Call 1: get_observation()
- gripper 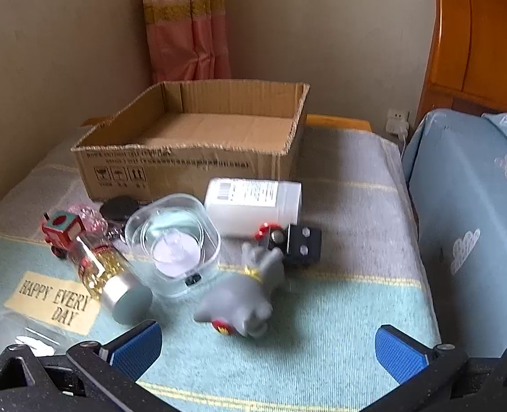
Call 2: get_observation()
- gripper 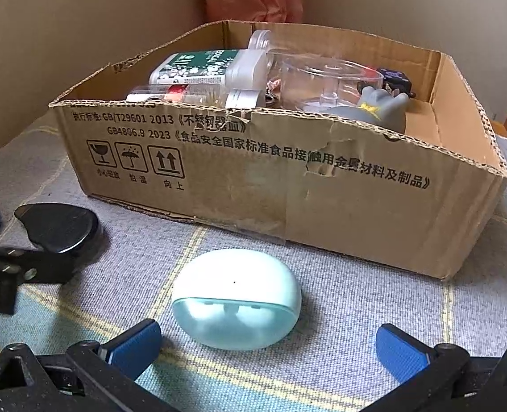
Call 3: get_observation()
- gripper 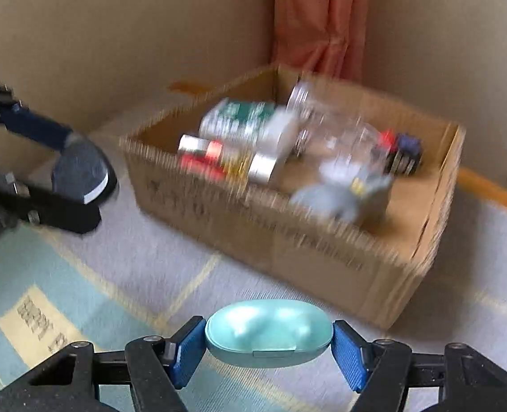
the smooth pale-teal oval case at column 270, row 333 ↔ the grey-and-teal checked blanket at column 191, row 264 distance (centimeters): 15.7
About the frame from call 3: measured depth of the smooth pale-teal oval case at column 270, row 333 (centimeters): 11.7
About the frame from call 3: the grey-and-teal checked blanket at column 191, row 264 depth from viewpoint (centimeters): 26.4
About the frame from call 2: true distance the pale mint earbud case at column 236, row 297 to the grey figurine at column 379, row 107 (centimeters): 14.0
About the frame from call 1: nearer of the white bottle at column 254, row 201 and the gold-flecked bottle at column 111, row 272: gold-flecked bottle
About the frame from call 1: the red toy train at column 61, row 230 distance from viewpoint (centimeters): 28.1
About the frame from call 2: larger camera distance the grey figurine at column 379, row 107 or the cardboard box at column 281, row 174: grey figurine
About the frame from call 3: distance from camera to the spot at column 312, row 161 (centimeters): 34.4
